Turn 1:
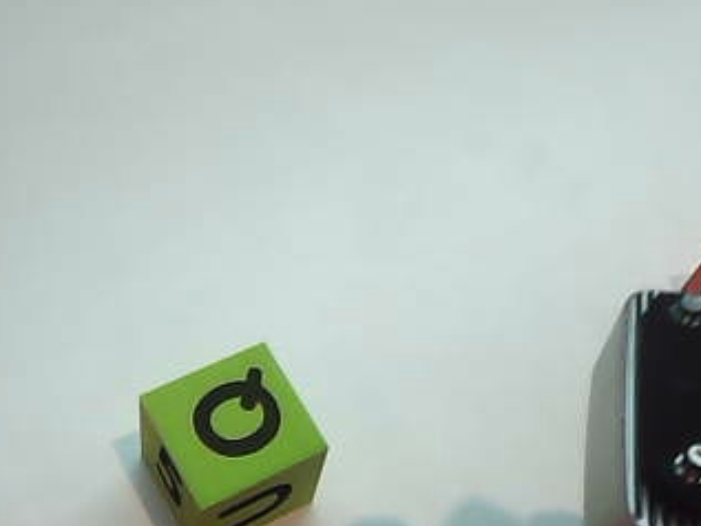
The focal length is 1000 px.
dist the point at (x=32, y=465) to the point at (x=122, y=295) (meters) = 0.09
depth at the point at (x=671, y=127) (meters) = 0.56
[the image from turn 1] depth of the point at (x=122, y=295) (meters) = 0.44
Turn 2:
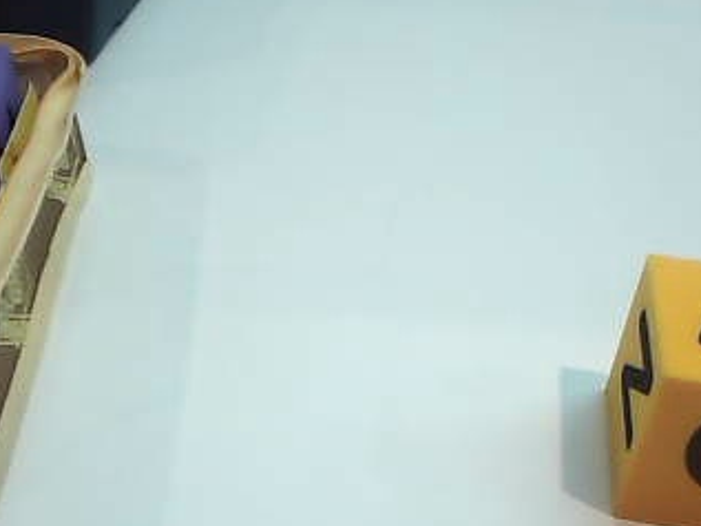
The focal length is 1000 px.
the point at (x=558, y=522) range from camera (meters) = 0.26
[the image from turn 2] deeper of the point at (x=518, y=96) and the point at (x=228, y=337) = point at (x=518, y=96)
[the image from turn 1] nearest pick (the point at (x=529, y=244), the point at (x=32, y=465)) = point at (x=32, y=465)
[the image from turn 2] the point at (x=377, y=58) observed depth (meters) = 0.47
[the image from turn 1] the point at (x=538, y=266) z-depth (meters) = 0.49
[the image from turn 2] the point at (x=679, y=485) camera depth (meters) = 0.25
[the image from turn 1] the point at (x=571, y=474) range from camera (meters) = 0.42
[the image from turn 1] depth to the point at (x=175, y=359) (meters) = 0.43
